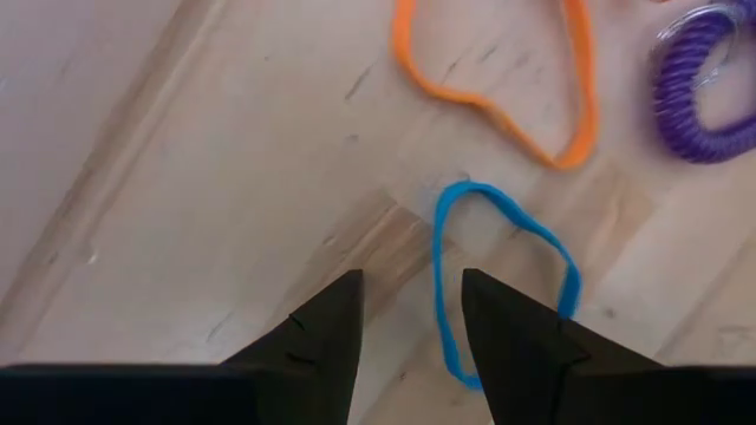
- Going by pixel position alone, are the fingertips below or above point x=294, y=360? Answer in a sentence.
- In the picture, the fingertips are above point x=294, y=360.
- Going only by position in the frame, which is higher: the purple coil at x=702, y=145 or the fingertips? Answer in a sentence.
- In the frame, the purple coil at x=702, y=145 appears higher than the fingertips.
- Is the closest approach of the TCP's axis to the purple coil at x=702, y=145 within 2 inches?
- No
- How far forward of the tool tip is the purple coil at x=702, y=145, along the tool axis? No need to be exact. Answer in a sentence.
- Looking down the gripper's axis, the fingertips are behind the purple coil at x=702, y=145 by 2 centimeters.
